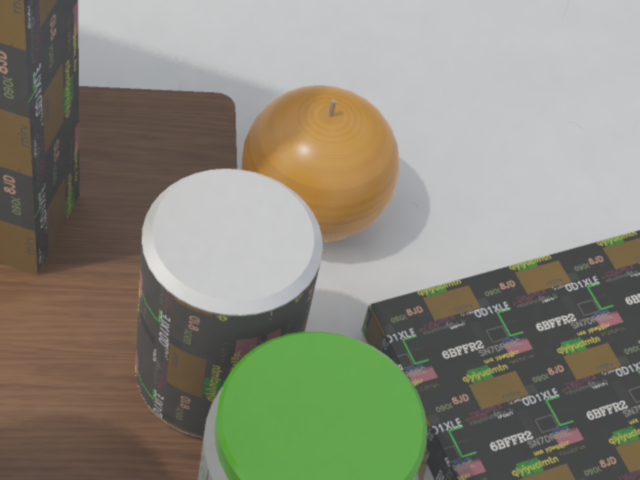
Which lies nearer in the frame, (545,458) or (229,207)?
(229,207)

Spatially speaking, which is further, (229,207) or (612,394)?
(612,394)

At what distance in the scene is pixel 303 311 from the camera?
0.581m

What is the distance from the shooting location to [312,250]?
0.569 metres

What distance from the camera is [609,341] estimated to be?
0.670 meters

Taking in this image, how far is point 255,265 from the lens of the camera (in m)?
0.561

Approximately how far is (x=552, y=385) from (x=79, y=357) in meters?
0.220

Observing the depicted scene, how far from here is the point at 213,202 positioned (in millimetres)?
577

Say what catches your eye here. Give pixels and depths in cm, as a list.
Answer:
- can [218, 285]: 55.3 cm

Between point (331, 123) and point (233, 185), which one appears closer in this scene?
point (233, 185)

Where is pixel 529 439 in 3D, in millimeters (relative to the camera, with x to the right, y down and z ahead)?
(95, 90, 631)

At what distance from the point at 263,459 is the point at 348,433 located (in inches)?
1.38

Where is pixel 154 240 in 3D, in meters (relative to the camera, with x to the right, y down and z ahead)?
(-0.066, 0.000, 0.562)

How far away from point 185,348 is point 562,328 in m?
0.196

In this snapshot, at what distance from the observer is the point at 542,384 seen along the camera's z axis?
0.650m

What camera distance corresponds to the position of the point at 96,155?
0.725 m

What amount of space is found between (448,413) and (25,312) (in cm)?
20.5

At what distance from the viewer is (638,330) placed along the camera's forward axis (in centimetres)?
67.6
